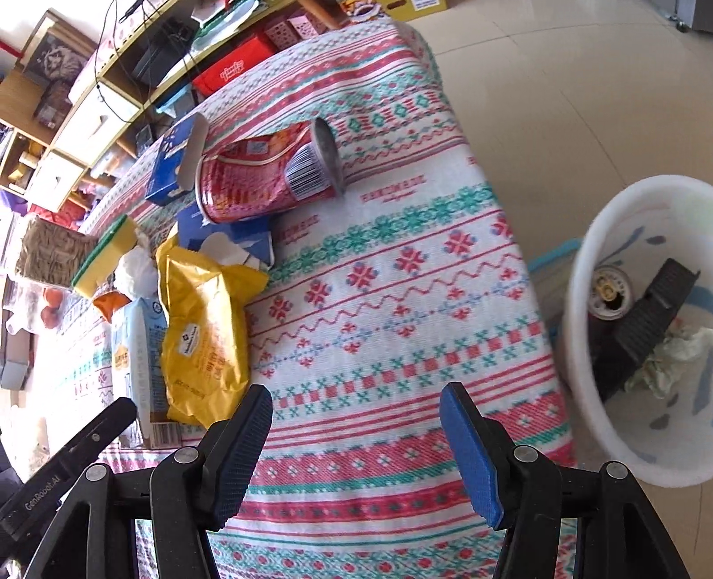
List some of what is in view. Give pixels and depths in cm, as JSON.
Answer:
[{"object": "can", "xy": [262, 178], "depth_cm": 18.3}, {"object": "wrapper", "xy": [205, 329], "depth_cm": 20.9}, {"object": "white bin", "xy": [574, 356], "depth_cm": 14.6}]

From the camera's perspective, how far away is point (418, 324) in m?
0.171

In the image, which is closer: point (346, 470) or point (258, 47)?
point (346, 470)

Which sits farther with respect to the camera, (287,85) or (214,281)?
(287,85)

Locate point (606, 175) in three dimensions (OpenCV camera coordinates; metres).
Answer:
(0.422, -0.214, 0.417)

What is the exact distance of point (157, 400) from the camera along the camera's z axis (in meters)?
0.207

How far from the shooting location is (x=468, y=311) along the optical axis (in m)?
0.165

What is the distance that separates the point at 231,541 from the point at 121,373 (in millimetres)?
153

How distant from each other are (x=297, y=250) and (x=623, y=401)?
317 mm

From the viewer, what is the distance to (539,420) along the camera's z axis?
138 millimetres

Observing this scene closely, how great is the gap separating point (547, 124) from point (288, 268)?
1.853 ft

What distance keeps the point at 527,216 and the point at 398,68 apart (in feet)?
1.119

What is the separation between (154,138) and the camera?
85.3cm

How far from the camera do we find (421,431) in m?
0.157

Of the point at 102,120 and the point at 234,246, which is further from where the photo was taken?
the point at 102,120

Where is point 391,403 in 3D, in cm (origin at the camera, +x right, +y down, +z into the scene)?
(1.7, 5.2, 16.6)

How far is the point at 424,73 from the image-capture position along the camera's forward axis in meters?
0.218

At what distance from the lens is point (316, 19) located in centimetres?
74.1
